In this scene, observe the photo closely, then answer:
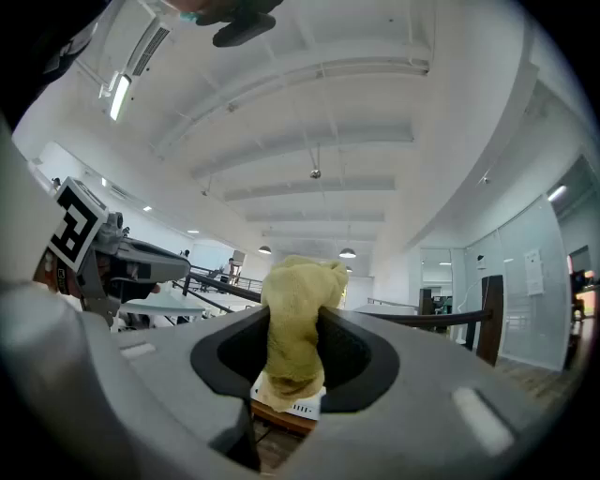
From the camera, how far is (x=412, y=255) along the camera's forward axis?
2786mm

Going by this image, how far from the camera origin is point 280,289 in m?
0.098

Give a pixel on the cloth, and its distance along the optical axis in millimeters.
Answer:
(295,320), 90 millimeters

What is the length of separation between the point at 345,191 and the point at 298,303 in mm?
3862

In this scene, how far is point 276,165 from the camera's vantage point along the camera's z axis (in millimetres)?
3182

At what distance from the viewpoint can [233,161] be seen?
120.73 inches

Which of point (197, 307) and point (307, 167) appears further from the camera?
point (307, 167)

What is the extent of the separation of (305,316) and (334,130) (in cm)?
283.5

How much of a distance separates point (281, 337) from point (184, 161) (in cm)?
477.9

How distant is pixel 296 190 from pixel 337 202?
1.231 m

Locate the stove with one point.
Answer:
(292, 406)

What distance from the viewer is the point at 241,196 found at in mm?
4391

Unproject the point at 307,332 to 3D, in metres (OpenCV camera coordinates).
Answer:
(0.008, 0.069, 0.090)

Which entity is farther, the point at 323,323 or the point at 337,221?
the point at 337,221

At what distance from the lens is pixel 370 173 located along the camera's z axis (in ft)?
9.662

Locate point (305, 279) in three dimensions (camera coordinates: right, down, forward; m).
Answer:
(0.006, 0.032, 0.099)

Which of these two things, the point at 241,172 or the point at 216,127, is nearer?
the point at 216,127

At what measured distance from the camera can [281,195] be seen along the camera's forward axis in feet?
13.310

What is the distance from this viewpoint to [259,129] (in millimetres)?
2303
